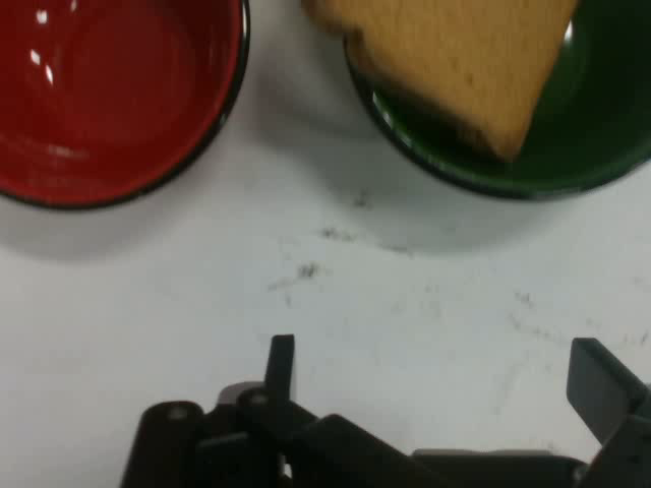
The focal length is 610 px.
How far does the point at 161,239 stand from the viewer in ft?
1.03

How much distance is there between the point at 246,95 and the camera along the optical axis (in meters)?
0.31

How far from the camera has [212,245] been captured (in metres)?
0.31

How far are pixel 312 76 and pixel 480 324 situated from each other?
0.15m

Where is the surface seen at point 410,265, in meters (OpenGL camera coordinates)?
(0.042, -0.011, -0.308)

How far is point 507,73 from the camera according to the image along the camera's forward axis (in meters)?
0.25

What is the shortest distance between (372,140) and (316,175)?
3.3cm

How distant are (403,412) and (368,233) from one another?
0.301 feet

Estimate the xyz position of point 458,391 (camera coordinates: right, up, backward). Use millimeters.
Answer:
(66, -74, -308)

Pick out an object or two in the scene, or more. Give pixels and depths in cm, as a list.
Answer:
- green bowl (569, 162): 27.2 cm
- bread (459, 52): 23.8 cm
- red bowl (103, 92): 31.1 cm

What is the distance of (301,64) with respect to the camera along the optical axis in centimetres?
30.8

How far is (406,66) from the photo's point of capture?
0.741 ft

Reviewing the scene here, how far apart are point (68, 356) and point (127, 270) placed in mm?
54

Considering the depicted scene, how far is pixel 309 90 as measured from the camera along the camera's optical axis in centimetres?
30.8

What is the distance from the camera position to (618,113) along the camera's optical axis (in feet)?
0.92
